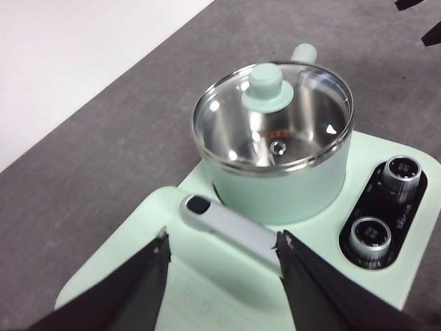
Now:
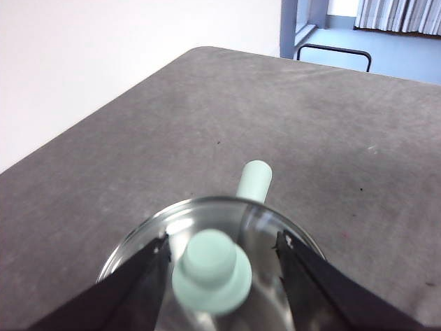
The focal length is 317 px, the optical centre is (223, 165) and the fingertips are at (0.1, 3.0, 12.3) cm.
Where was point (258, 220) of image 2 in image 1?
[312, 80]
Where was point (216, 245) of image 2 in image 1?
[270, 69]
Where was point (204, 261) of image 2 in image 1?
[263, 76]
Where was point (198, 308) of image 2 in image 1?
[257, 110]
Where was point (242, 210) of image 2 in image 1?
[297, 72]
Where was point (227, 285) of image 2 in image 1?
[276, 96]
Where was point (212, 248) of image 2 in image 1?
[268, 69]
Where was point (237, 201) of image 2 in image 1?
[291, 63]
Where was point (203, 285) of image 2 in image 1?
[261, 96]
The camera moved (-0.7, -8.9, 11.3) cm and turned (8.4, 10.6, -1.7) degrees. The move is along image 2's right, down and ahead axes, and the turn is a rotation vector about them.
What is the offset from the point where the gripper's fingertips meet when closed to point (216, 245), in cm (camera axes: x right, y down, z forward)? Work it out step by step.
Same point in image 1: (270, 69)
Lens distortion: small
With the camera's turn undone = (270, 69) rotated by (-8.4, -10.6, 1.7) degrees = (212, 119)
Parallax in y = 119 - 245 = -126 px
Pixels from centre = 119 - 165 = -46 px
Depth = (focal length * move down - pixels from centre * move ahead) / parallax = (317 * (-8.9) - (-46) * 11.3) / (-126) = (-2821.3 - (-519.8)) / (-126) = -2301.5 / (-126) = 18.3 cm
Right of the camera = (x - centre x) * depth / focal length = (216 - 223) * 18.3 / 317 = -0.4 cm
Down from the camera = (y - centre y) * depth / focal length = (245 - 165) * 18.3 / 317 = 4.6 cm
Offset = (right, down, depth) - fingertips = (-0.4, 4.6, 18.3) - (0.1, 3.0, 12.3) = (-0.5, 1.6, 6.0) cm
Between the fingers? no
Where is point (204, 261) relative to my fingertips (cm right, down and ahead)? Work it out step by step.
Same point in image 1: (263, 76)
Lens distortion: small
With the camera's turn undone = (263, 76) rotated by (-8.4, -10.6, 1.7) degrees = (206, 125)
Parallax in y = 125 - 261 = -136 px
Pixels from centre = 125 - 165 = -40 px
Depth = (focal length * move down - pixels from centre * move ahead) / parallax = (317 * (-8.9) - (-40) * 11.3) / (-136) = (-2821.3 - (-452)) / (-136) = -2369.3 / (-136) = 17.4 cm
Right of the camera = (x - centre x) * depth / focal length = (204 - 223) * 17.4 / 317 = -1.0 cm
Down from the camera = (y - centre y) * depth / focal length = (261 - 165) * 17.4 / 317 = 5.3 cm
Offset = (right, down, depth) - fingertips = (-1.0, 5.3, 17.4) - (0.1, 3.0, 12.3) = (-1.1, 2.3, 5.1) cm
Between the fingers? no
